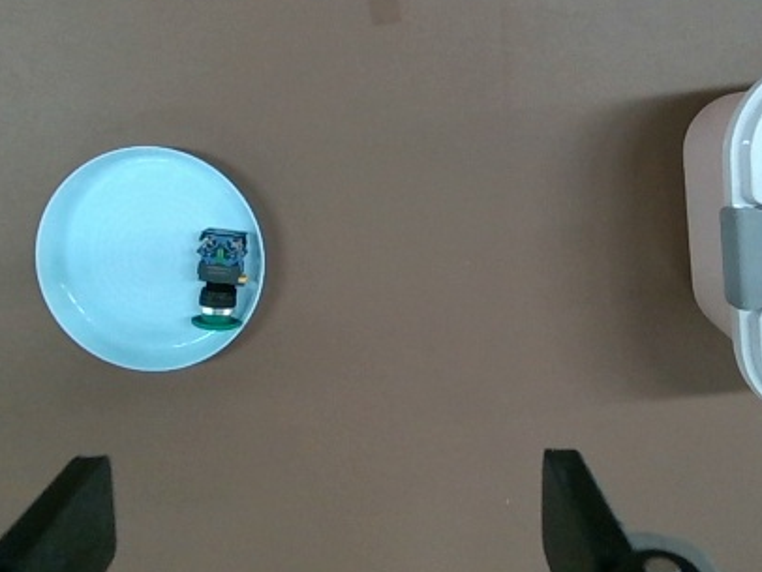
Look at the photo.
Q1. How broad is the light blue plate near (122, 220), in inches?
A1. About 7.2 in.

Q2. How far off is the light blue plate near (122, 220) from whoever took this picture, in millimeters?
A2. About 597 mm.

